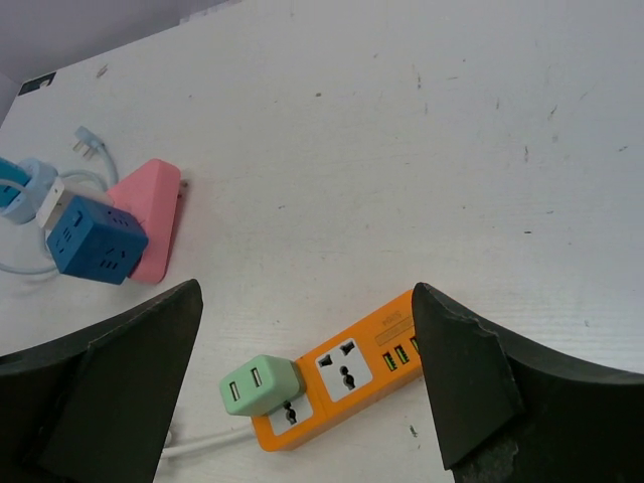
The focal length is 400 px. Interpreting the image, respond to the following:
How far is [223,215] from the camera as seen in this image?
0.426 meters

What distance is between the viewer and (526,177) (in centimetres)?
30.7

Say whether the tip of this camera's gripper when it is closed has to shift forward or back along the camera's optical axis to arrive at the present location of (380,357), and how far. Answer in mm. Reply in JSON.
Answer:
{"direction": "forward", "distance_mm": 120}

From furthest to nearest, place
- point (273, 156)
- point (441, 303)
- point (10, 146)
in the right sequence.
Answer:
point (10, 146) → point (273, 156) → point (441, 303)

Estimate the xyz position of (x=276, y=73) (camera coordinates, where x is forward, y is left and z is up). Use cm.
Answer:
(48.3, 5.7, 21.4)

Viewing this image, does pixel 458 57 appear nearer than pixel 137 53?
Yes

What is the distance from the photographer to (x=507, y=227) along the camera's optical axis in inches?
11.73

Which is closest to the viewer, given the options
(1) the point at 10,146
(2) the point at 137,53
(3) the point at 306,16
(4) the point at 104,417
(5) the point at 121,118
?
(4) the point at 104,417

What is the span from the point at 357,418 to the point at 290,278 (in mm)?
133

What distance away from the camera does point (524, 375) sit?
6.8 cm

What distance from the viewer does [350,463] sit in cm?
28.0

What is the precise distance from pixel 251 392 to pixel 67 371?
188 millimetres

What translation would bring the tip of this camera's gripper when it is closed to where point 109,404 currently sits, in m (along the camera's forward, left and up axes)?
(-0.062, 0.041, -0.018)

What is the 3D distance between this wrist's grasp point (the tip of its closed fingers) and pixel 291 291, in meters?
0.208

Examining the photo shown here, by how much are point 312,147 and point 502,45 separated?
0.203 meters

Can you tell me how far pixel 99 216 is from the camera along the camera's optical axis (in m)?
0.363

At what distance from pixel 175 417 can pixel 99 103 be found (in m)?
0.541

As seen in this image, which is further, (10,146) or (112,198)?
(10,146)

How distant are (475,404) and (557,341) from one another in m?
0.208

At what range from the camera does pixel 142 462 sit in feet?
0.339

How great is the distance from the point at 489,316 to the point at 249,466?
0.218 metres

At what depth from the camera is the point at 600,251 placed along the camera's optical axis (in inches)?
10.49

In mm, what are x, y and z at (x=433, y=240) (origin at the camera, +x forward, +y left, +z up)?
(318, -90, 5)

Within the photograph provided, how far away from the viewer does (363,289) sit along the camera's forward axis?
1.074ft

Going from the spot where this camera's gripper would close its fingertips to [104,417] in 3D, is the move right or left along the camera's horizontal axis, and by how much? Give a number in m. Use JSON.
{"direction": "left", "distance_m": 0.041}

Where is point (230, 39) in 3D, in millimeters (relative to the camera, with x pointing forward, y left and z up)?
(557, 130, 296)
